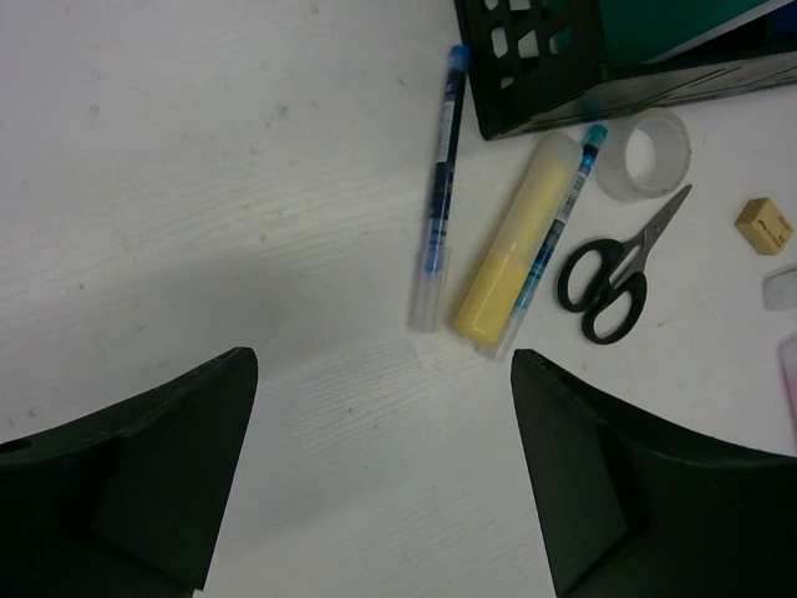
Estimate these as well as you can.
If I drag the scissors seen at [610, 274] straight toward the blue pen seen at [438, 187], which way does it move in the image, left or right? Answer: left
From the camera's view, would pushing the blue pen seen at [438, 187] on its right side make it slide toward the scissors seen at [610, 274]? Answer: no
